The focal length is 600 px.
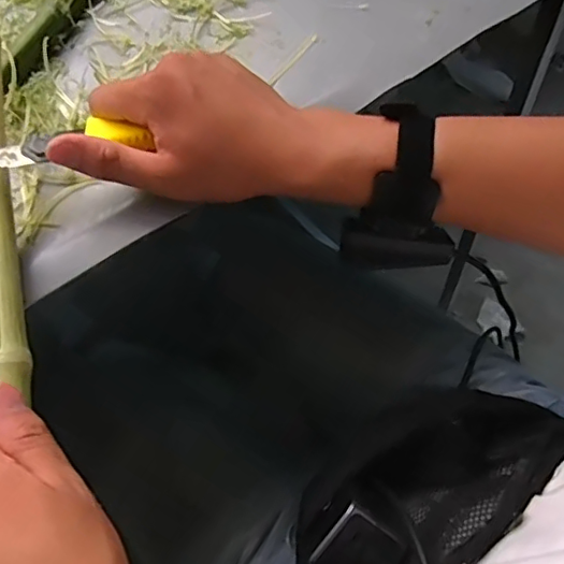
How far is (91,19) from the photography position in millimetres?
482

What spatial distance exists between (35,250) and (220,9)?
9.96 inches

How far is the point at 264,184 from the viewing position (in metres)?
0.342

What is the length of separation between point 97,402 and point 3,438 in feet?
1.079

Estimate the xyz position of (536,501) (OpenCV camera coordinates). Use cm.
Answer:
(14.7, 12.7, 33.9)

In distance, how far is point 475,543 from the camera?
333 millimetres

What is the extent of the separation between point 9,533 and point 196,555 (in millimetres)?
367

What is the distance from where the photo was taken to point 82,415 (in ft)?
1.937

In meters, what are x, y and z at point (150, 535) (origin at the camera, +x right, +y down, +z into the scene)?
(-0.126, 0.245, 0.581)

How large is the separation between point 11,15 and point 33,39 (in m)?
0.060

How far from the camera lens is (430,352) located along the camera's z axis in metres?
0.560

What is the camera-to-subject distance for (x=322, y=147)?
0.336 metres

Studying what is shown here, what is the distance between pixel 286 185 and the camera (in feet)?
1.115

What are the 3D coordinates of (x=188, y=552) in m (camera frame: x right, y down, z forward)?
(-0.088, 0.259, 0.573)

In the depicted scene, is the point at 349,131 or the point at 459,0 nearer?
the point at 349,131

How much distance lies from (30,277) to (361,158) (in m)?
0.199

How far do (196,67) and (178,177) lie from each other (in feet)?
0.211

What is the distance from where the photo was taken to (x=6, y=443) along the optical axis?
27.8cm

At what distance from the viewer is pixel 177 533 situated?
0.595 metres
